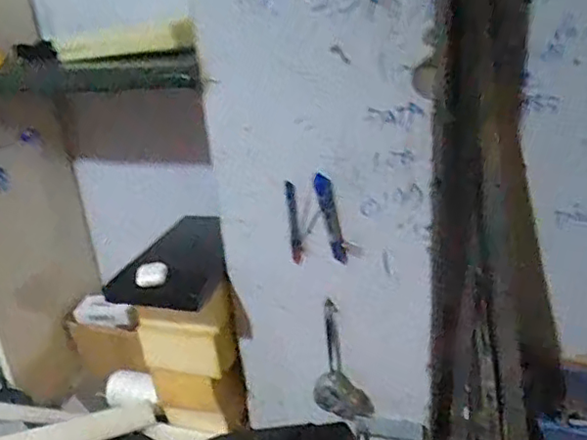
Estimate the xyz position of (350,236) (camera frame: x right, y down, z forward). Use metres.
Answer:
(0.085, 0.024, 0.886)

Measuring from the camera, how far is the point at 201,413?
1.06m

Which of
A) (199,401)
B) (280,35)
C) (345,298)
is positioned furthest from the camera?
(199,401)

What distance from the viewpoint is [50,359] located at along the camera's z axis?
1.20 metres

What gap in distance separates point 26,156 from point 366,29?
76.9 cm

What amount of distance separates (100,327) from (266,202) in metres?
0.54

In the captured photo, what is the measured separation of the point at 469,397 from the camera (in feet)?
3.24

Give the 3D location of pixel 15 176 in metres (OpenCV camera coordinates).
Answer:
(-0.566, -0.089, 1.219)

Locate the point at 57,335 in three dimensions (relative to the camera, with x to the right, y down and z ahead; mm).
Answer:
(-482, 237, 1223)

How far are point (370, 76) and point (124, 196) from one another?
66.0 cm

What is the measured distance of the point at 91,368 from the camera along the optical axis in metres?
1.26

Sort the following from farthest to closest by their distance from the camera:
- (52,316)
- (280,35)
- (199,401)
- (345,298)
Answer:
(52,316), (199,401), (345,298), (280,35)

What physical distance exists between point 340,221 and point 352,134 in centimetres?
13.4

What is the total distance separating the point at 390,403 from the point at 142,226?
633 mm

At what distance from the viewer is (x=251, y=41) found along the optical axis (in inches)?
33.32

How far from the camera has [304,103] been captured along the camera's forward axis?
84.8cm

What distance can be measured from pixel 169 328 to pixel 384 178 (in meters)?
0.44

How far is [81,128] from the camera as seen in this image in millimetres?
1180

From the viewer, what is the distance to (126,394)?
3.669 feet

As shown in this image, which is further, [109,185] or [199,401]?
[109,185]

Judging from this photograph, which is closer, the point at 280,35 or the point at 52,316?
the point at 280,35

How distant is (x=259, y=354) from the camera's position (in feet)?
3.36

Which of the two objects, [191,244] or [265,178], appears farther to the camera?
[191,244]
